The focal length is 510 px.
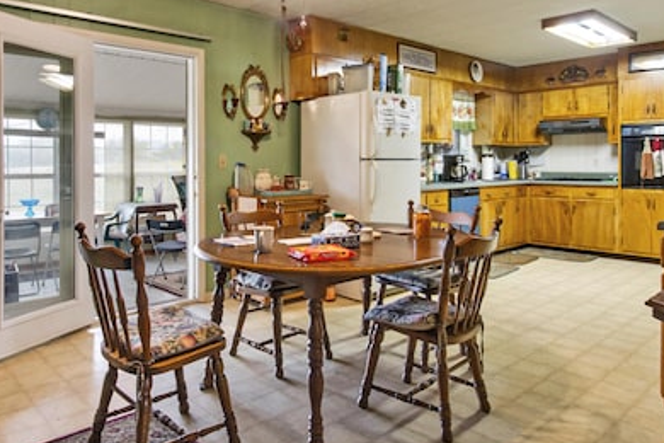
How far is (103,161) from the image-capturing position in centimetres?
691

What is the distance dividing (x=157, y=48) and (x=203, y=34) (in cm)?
48

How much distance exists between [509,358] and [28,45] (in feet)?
11.3

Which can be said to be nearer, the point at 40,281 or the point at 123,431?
the point at 123,431

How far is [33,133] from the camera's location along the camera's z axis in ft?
10.3

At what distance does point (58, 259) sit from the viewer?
3401mm

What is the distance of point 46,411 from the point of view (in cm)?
236

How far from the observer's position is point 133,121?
7.18m

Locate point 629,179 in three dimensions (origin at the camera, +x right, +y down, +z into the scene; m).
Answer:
(3.39, -0.52, 6.32)

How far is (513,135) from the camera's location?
24.1ft

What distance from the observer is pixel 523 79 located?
7.20m

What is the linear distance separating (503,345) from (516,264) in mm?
2664

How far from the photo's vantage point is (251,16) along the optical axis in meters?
4.38

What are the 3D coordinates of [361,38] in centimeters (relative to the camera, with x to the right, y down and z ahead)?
(29, -183, 503)

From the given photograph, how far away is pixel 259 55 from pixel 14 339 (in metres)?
2.95

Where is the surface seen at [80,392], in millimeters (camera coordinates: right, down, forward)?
(-1271, 856, 2563)

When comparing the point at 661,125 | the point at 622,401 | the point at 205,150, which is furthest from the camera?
the point at 661,125

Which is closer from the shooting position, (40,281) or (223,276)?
(223,276)

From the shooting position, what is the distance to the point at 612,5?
14.8 ft

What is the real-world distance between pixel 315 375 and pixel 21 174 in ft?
7.73

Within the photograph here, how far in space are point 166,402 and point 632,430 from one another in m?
2.08

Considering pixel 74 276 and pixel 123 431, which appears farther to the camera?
pixel 74 276

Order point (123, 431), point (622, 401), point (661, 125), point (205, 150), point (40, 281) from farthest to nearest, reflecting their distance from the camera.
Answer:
point (661, 125) > point (205, 150) > point (40, 281) > point (622, 401) > point (123, 431)
